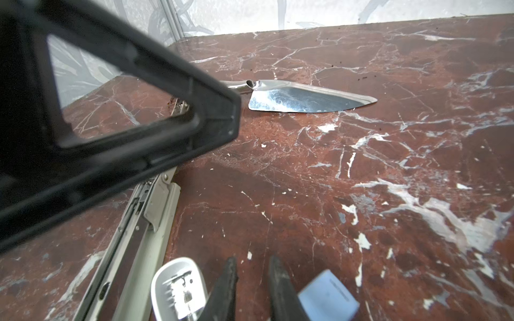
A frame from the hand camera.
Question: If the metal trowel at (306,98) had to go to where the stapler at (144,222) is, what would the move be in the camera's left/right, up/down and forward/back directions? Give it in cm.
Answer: left 15.9, down 12.4, back 9.3

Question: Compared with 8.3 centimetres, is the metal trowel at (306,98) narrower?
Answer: Yes.

